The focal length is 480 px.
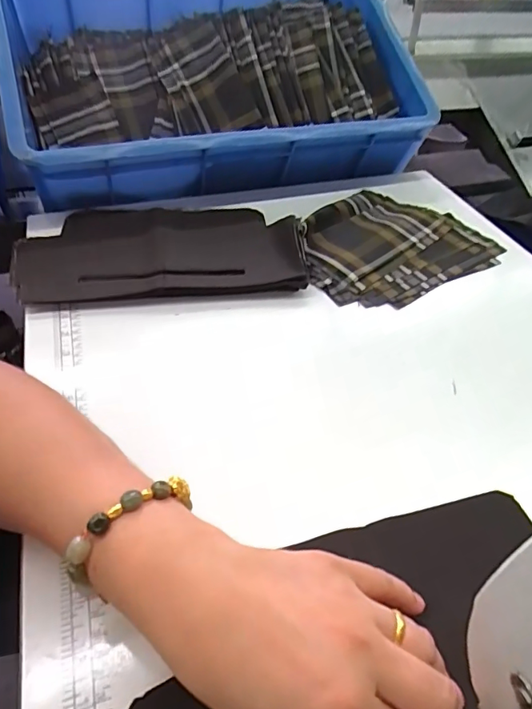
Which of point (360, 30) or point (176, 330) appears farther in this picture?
point (360, 30)

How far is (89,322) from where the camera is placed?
1.472ft

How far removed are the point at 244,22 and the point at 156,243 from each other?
0.35m

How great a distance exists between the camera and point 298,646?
0.658 ft

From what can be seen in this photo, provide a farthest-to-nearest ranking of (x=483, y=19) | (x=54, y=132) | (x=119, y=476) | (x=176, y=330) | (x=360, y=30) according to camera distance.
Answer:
(x=483, y=19) → (x=360, y=30) → (x=54, y=132) → (x=176, y=330) → (x=119, y=476)

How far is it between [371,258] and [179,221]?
215 mm

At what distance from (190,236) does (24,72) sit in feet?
0.93

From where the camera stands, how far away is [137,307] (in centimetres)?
45.2

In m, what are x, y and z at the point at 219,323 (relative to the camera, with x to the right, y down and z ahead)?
(-0.045, -0.030, 0.466)

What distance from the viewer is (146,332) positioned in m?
0.46

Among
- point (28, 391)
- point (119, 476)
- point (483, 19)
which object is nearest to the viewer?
point (119, 476)

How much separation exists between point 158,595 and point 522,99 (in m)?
1.17

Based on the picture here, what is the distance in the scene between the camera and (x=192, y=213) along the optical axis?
0.56 meters

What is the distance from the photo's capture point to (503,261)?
0.53m

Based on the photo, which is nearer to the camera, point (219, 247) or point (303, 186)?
point (219, 247)

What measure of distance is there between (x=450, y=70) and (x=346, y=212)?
0.66 meters

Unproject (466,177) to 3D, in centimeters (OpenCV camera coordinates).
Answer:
(76.8, -68.1, 185.7)

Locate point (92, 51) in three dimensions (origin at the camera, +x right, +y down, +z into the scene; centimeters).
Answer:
(-22.3, -38.9, 62.1)

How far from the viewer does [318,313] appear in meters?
0.47

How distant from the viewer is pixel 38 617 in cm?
26.7

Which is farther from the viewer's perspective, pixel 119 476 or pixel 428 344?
pixel 428 344

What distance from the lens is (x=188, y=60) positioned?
0.62m

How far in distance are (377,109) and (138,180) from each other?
1.112ft
